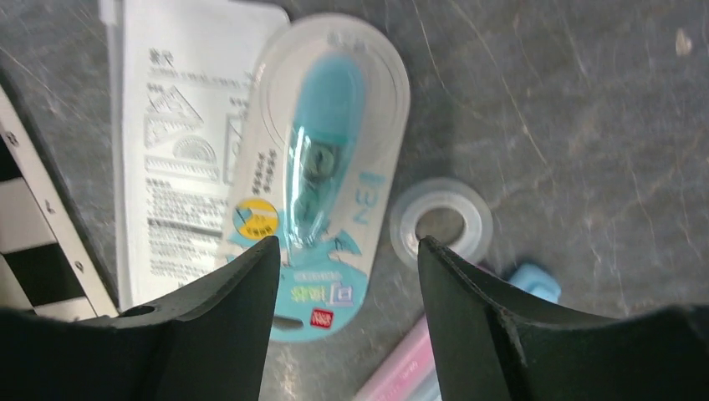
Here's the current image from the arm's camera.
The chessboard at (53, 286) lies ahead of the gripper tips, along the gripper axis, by 0.013 meters.
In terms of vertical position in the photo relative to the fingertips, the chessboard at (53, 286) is further down.
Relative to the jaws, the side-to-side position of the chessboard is 0.174 meters left.
